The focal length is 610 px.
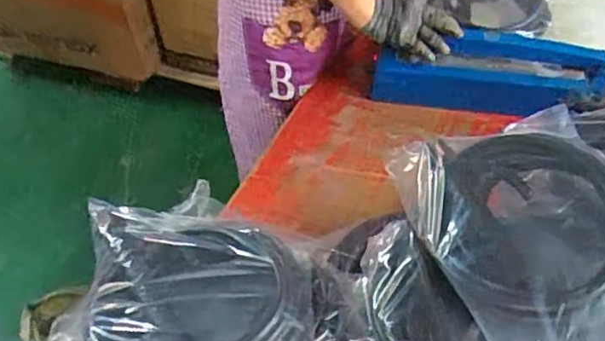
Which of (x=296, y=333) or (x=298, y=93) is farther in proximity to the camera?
(x=298, y=93)

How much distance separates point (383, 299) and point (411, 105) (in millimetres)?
503

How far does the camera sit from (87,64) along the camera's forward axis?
216.7 centimetres

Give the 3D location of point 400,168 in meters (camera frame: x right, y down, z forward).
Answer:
(0.116, -0.001, 0.709)

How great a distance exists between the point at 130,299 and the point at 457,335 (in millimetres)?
331

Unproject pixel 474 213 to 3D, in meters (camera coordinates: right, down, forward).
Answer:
(0.182, 0.045, 0.622)

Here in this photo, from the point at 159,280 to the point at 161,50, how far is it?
161.4cm

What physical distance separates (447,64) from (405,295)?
19.90 inches

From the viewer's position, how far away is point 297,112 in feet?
3.54

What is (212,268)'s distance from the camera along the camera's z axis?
64.4 centimetres

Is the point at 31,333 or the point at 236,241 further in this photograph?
the point at 31,333

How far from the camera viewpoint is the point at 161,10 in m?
2.02

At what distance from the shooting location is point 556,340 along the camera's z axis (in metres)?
0.55

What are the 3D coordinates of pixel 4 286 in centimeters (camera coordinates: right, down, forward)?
(-82.2, 33.3, 181.9)

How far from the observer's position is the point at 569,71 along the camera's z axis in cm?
99.0

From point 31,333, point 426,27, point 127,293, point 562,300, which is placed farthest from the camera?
point 31,333

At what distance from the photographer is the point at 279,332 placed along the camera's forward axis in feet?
1.94

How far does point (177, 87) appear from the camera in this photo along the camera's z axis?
216.5 cm

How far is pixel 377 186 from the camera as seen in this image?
90.8 centimetres

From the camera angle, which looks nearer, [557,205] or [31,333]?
[557,205]

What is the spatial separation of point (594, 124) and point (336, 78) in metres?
0.46

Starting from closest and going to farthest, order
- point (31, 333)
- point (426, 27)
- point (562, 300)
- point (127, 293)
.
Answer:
1. point (562, 300)
2. point (127, 293)
3. point (426, 27)
4. point (31, 333)

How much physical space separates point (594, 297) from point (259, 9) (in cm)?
69.1
